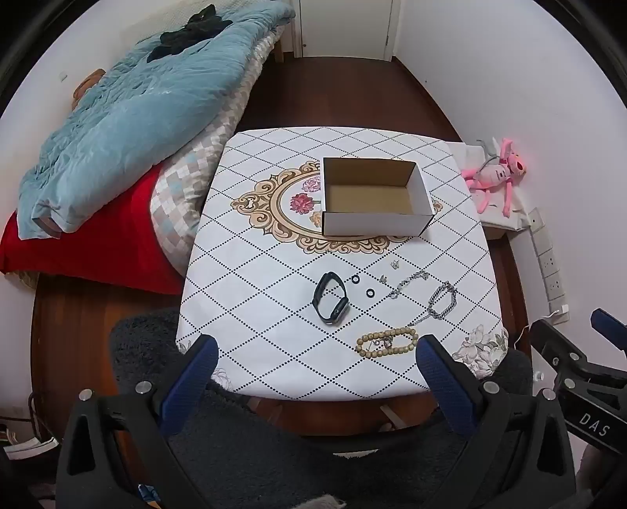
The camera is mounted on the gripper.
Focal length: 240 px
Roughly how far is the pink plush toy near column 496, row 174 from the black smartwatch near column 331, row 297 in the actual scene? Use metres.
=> 0.842 m
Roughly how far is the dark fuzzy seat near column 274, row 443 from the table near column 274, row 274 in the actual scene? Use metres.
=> 0.249 m
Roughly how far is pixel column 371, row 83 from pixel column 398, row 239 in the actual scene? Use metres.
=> 1.650 m
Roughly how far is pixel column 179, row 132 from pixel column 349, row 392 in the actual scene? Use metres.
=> 0.588 m
